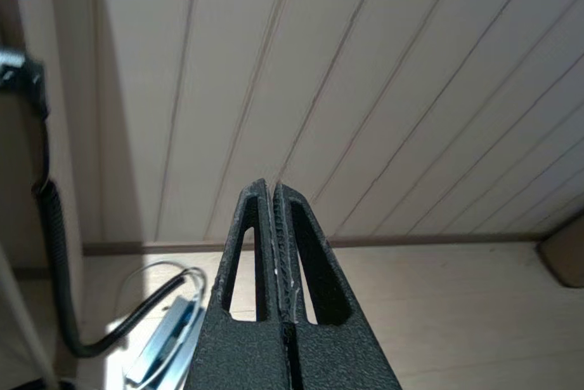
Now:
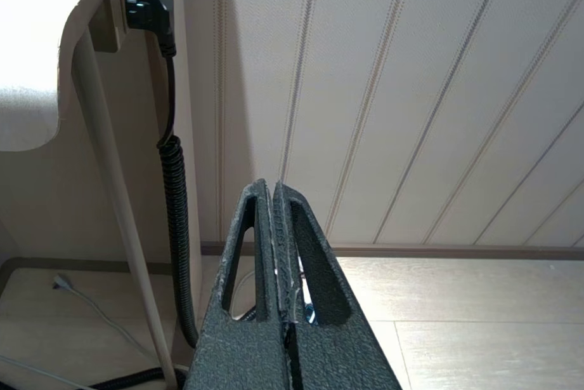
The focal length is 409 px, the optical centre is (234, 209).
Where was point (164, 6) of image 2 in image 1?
[34, 78]
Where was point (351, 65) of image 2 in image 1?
[225, 93]
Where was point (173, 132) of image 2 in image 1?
[49, 179]
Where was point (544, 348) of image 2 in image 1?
[381, 324]
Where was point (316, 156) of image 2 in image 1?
[194, 168]
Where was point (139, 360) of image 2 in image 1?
[19, 373]
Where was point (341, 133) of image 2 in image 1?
[218, 150]
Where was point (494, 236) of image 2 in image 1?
[348, 232]
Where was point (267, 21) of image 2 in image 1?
[144, 48]
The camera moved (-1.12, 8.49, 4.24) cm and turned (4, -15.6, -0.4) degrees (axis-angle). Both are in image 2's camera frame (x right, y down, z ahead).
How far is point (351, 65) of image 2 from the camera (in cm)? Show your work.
In image 1: (225, 93)
Lens distortion: small
With the camera's turn undone = (225, 93) rotated by (-4, 15.6, 0.4) degrees = (338, 121)
Disparity in y = 121 - 65 = 56 px
Pixels from centre = 121 - 209 = -88 px
Depth = (focal length · move down - pixels from centre · move ahead) / disparity = (409 · 8.49 - (-88) · 4.24) / 56 = (3472.41 - (-373.12)) / 56 = 3845.53 / 56 = 68.7 cm
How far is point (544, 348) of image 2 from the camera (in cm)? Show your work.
In image 1: (381, 324)
Lens distortion: small
With the camera's turn undone = (381, 324) rotated by (-4, 15.6, 0.4) degrees = (529, 378)
Disparity in y = 378 - 348 = 30 px
Pixels from centre = 378 - 209 = 169 px
Depth = (focal length · move down - pixels from centre · move ahead) / disparity = (409 · 8.49 - 169 · 4.24) / 30 = (3472.41 - 716.56) / 30 = 2755.85 / 30 = 91.9 cm
